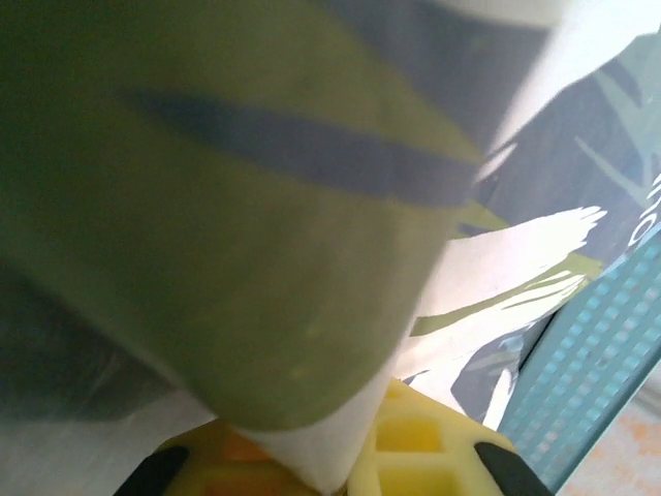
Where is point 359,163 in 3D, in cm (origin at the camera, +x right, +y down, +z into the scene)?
(0.5, -1.3, 6.4)

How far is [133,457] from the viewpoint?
3.21 inches

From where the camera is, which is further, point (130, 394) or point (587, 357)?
point (587, 357)

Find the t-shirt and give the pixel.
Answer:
(258, 207)

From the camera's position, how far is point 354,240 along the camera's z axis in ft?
0.23

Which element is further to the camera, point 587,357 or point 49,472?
point 587,357

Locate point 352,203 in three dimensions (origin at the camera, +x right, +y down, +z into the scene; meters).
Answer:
(0.004, -0.007, 0.066)

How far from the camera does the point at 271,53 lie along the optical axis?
0.05m

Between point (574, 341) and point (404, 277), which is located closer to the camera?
point (404, 277)

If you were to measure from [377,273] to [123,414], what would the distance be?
2.10 inches

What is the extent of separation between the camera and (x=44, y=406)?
63 millimetres

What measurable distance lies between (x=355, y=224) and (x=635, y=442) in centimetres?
75.2

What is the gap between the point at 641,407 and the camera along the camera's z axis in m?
0.62

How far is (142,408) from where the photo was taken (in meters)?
0.08

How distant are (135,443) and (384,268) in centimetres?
6.0

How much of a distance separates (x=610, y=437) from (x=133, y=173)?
0.77 meters

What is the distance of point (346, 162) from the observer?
6.3 cm

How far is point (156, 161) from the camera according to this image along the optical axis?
0.05 metres
